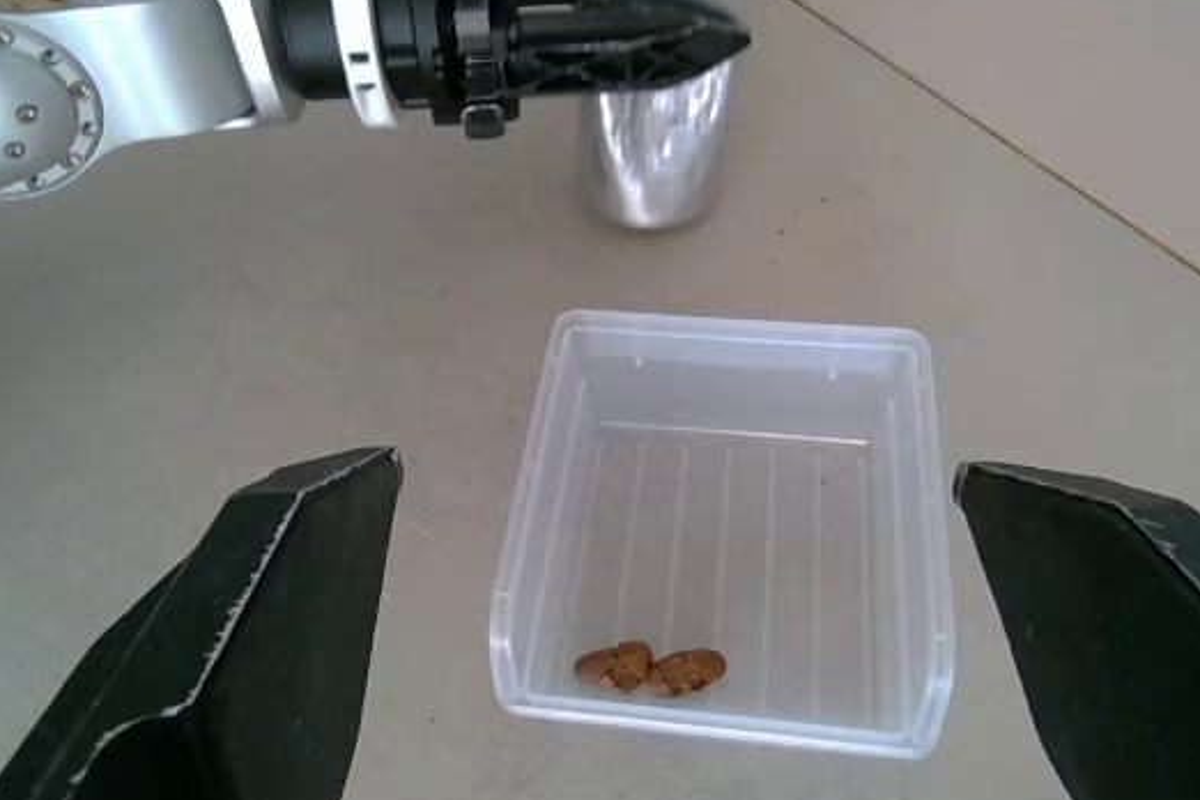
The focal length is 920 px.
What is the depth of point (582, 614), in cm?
26.0
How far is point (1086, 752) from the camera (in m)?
0.080
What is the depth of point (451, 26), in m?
0.252
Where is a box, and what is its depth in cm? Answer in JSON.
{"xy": [734, 329], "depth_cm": 25.7}
